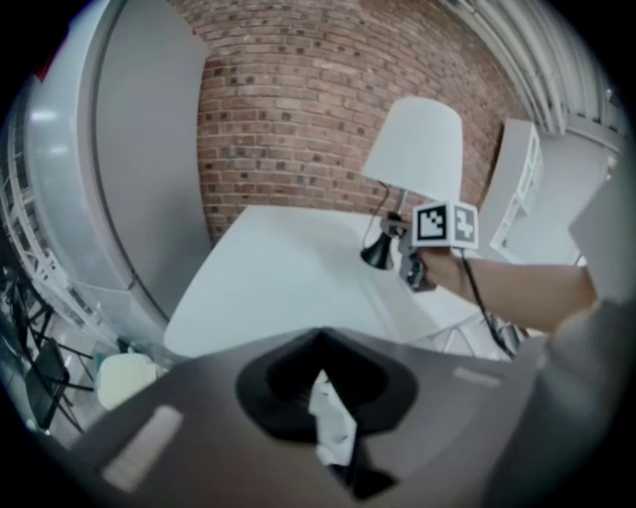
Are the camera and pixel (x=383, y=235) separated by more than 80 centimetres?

no

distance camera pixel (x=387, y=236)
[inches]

13.4

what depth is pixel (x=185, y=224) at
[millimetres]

491

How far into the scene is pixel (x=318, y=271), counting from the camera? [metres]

0.327

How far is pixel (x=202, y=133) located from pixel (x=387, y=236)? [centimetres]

89.0

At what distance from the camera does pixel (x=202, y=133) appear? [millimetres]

474

